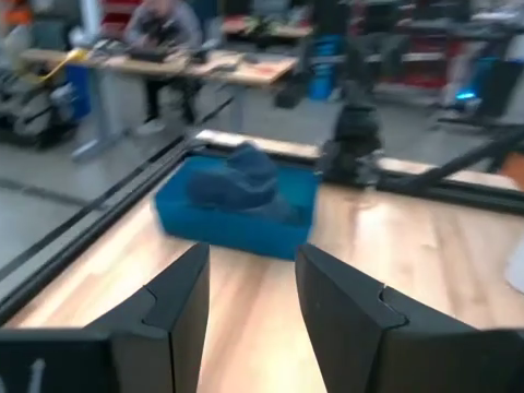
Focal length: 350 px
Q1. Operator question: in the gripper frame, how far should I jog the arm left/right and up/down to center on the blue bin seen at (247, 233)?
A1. Right by 2.6 cm; down by 17.5 cm.

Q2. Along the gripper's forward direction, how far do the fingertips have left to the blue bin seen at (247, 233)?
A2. 39.2 cm.

